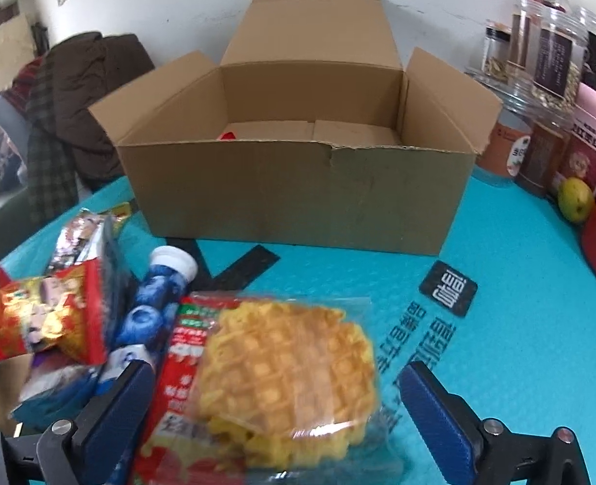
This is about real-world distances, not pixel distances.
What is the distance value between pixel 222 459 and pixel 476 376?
148mm

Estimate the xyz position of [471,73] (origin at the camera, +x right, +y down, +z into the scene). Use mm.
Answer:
(251, -248, 325)

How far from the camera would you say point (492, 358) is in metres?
0.15

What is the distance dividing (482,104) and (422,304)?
0.454ft

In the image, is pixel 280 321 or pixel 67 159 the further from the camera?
pixel 67 159

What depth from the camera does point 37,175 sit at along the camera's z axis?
494 mm

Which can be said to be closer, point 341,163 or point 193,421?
point 193,421

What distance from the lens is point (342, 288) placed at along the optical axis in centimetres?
19.0

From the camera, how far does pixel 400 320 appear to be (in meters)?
0.17

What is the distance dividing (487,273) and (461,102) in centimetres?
12.9

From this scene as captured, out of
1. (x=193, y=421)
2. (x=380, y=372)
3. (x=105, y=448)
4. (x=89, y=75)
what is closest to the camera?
(x=105, y=448)

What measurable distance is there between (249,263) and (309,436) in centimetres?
12.9

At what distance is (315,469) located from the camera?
10.1 centimetres

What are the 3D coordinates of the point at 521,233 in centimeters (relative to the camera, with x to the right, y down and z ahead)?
(21.9, -1.5, 23.3)

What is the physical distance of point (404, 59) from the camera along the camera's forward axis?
444mm

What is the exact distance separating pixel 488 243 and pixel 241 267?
20.6cm

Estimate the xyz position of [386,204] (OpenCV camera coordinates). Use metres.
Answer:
(0.054, -0.024, 0.179)

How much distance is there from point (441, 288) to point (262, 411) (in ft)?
0.48

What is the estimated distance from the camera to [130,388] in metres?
0.08

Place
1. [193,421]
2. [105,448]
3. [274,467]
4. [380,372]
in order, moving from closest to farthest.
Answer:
[105,448], [274,467], [193,421], [380,372]

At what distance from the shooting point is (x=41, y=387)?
84 millimetres

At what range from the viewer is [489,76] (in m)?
0.33

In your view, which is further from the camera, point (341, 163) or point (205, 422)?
point (341, 163)
